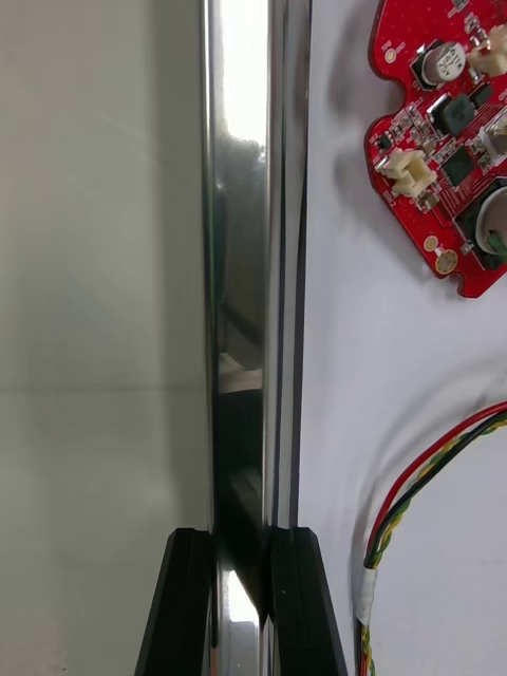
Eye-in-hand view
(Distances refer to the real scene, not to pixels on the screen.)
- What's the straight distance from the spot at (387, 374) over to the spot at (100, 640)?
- about 11.9 cm
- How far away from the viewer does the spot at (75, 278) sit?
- about 9.6 cm
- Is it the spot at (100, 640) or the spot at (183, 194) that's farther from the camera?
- the spot at (100, 640)
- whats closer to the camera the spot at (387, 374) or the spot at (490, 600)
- the spot at (387, 374)
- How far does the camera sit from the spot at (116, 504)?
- about 11.4 cm
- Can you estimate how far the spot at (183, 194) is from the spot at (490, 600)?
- about 16.3 cm
